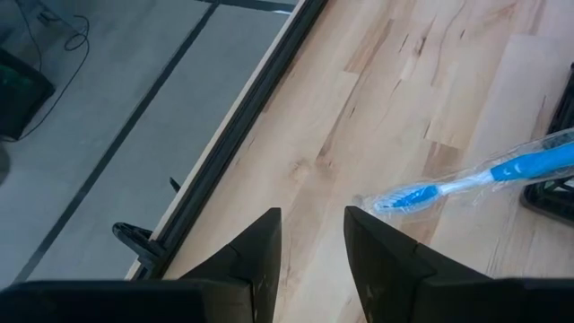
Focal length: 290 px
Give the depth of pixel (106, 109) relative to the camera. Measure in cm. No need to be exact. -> Around 193 cm
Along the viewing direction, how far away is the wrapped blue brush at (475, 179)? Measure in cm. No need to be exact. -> Around 15 cm
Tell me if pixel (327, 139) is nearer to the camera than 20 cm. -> No
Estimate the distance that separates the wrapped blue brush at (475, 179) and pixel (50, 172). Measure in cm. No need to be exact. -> Around 237 cm
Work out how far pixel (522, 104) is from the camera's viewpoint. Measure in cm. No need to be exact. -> Around 27 cm
